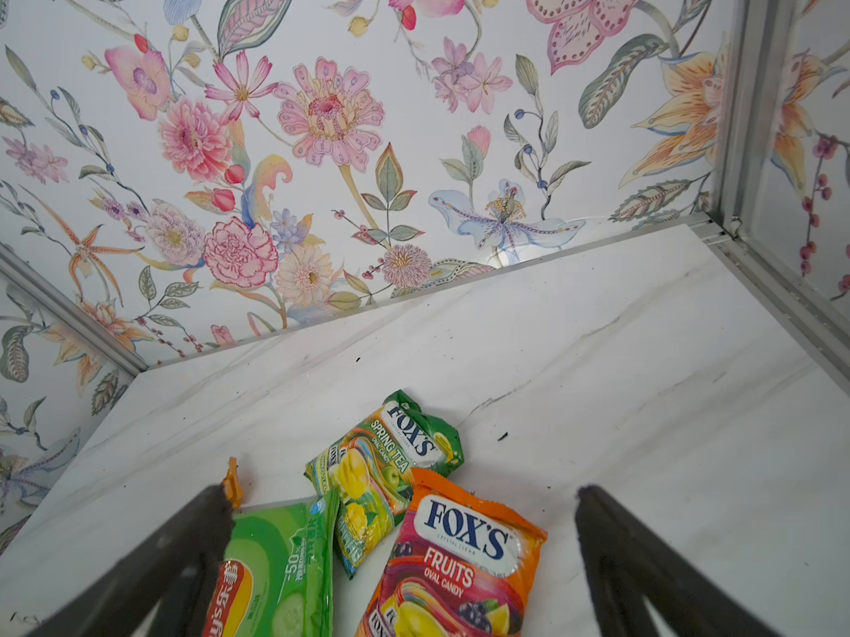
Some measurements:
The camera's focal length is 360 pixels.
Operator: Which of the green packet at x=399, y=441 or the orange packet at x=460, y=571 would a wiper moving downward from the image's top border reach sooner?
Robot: the green packet
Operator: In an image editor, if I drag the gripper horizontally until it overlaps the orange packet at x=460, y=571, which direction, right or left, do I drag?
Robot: right
